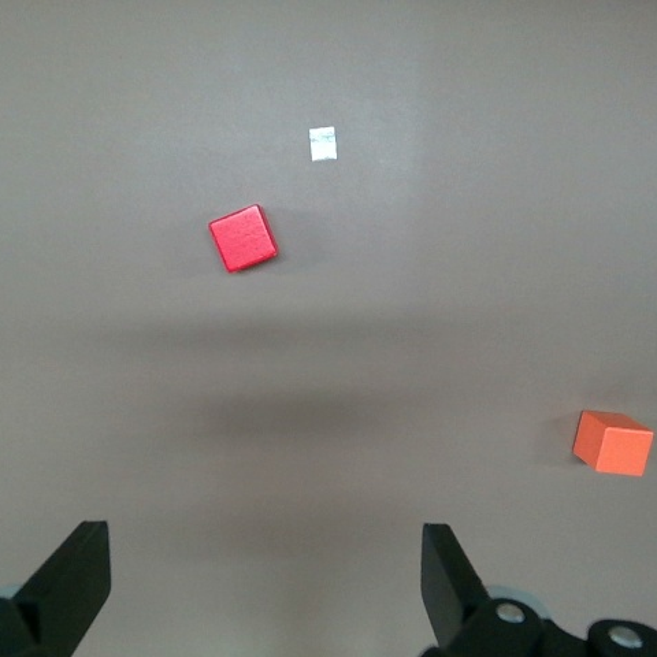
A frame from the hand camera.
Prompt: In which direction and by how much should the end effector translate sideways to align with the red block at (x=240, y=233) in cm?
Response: left by 4.6

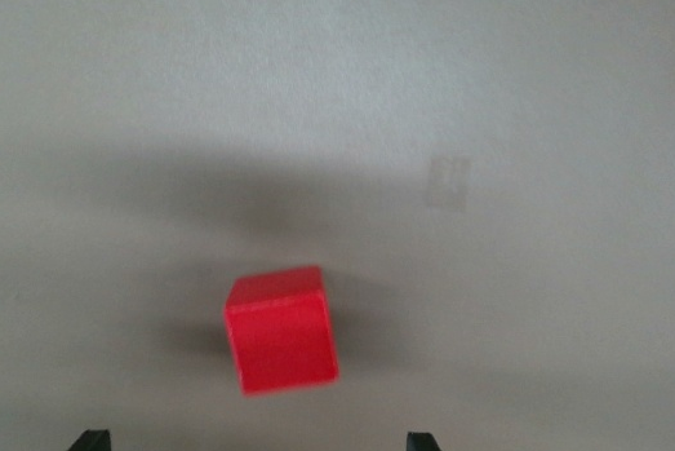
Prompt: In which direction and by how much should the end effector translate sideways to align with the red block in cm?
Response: right by 0.4

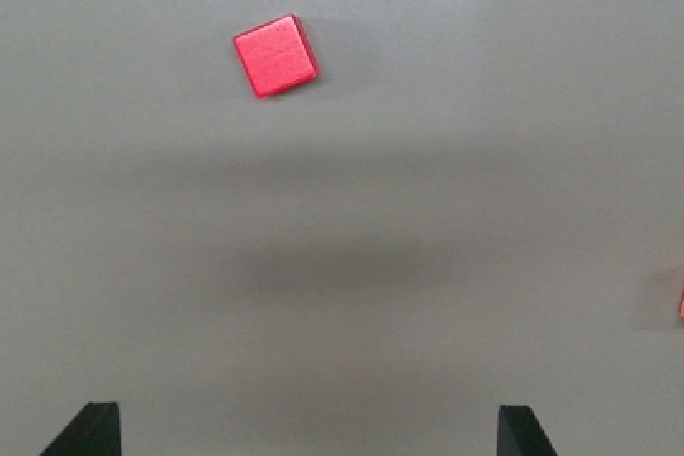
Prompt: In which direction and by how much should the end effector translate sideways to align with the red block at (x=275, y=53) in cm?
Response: left by 4.8

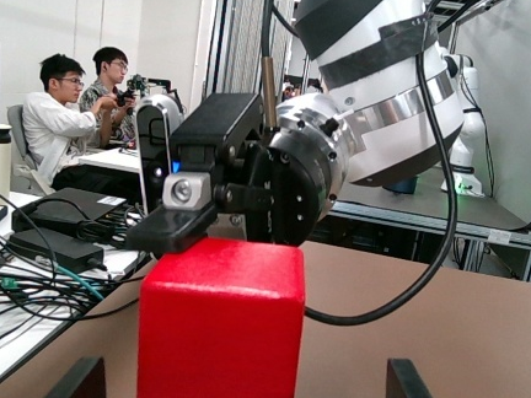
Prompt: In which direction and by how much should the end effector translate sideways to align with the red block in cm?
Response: left by 1.4

